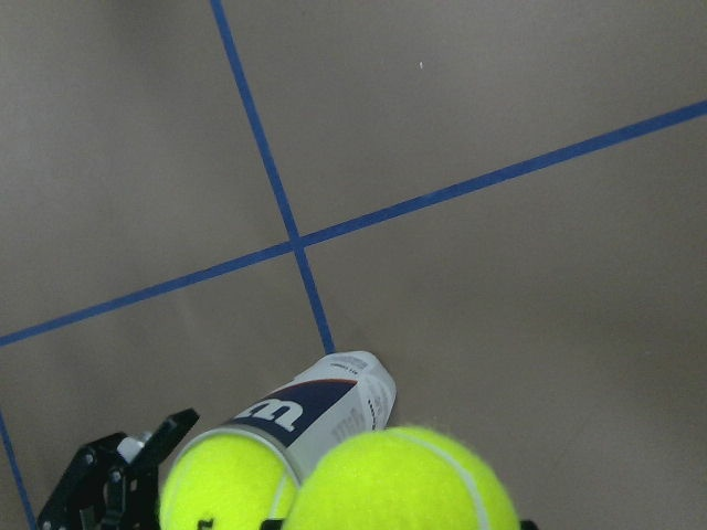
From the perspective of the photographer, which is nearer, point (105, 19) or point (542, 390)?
point (542, 390)

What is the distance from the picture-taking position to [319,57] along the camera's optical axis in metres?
0.431

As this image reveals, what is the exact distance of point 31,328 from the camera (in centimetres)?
57.1

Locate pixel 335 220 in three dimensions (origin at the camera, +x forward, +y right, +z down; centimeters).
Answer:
(45.0, -1.6, -3.8)

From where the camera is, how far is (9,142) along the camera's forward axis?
21.38 inches

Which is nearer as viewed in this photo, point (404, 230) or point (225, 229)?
point (404, 230)

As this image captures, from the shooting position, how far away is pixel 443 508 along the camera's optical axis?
110mm

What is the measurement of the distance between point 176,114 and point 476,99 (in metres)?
0.275

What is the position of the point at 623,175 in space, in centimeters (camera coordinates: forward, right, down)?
(37.1, 19.7, -6.4)

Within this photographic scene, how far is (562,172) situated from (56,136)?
48.5 centimetres

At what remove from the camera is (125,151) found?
1.635ft

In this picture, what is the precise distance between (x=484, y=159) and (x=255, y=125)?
20.5 cm

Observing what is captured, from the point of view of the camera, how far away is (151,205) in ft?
1.633

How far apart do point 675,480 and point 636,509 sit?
0.039 metres

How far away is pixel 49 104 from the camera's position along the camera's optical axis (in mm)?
517

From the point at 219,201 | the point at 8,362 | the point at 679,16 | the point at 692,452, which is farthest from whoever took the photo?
the point at 8,362

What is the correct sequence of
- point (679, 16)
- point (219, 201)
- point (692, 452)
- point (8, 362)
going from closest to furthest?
point (679, 16) → point (692, 452) → point (219, 201) → point (8, 362)

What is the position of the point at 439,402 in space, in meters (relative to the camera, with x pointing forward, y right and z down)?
(0.449, 0.075, 0.123)

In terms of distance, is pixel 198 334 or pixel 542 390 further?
pixel 198 334

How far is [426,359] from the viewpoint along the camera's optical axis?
0.445m

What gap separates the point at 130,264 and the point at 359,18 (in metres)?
0.322

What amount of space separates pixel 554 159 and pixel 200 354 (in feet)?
1.212

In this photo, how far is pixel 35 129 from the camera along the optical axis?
527 mm
